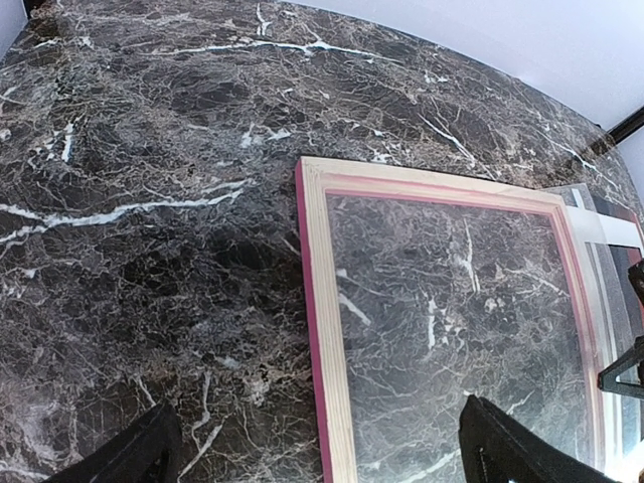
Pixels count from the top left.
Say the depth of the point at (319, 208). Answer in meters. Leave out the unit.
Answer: 0.240
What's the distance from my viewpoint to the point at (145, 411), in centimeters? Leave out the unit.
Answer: 17.4
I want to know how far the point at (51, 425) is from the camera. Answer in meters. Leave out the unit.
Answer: 0.150
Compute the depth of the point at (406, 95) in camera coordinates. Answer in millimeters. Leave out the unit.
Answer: 346
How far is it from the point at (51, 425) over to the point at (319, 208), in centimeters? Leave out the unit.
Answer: 23.3
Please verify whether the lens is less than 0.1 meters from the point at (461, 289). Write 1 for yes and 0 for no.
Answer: 0
